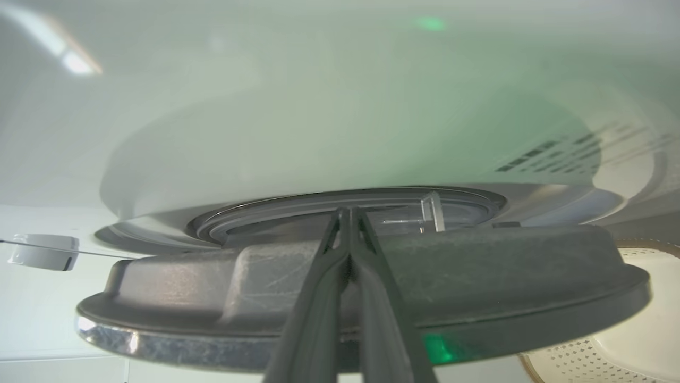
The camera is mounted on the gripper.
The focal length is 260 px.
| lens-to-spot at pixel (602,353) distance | 15 inches |
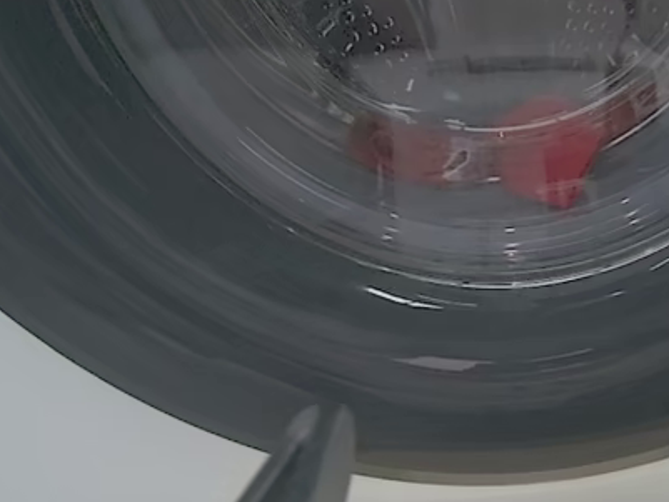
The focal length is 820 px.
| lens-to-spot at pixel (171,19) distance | 14 inches |
